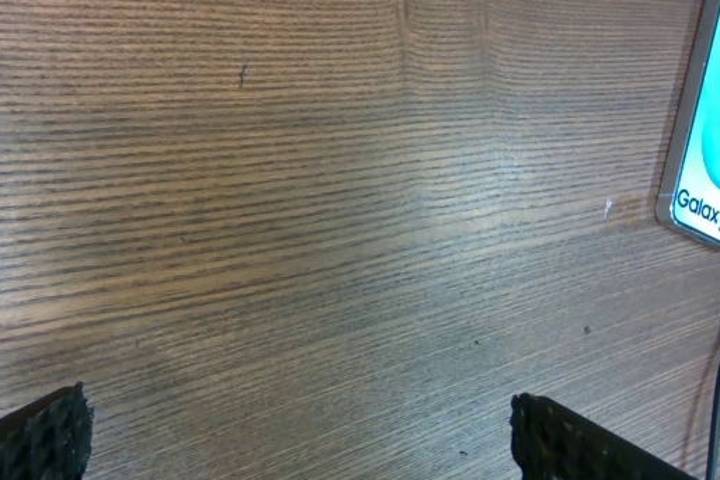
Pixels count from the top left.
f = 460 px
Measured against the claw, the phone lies right.
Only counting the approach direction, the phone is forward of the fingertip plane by 14.0 cm.
